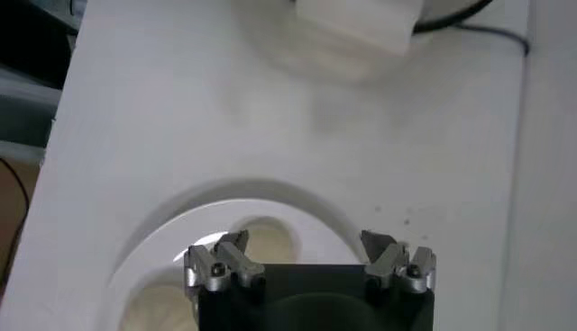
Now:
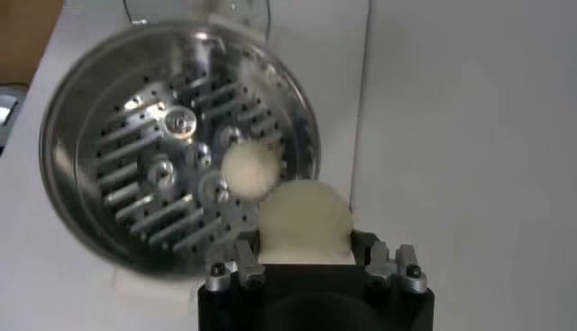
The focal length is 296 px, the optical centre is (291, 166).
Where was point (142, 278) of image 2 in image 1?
out of view
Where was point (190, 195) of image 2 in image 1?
out of view
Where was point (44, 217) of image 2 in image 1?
[154, 26]
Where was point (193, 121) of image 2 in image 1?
out of view
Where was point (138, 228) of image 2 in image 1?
out of view
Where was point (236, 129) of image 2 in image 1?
out of view
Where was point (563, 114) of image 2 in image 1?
out of view
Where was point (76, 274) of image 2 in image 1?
[194, 98]
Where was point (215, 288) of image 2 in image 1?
on the gripper
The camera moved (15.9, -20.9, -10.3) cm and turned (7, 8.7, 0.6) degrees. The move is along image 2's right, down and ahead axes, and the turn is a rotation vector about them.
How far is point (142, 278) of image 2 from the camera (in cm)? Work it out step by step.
Same point in image 1: out of view, so can't triangulate
Depth ≈ 30.2 cm
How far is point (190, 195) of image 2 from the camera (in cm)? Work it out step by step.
Same point in image 1: out of view, so can't triangulate
Depth ≈ 38.8 cm
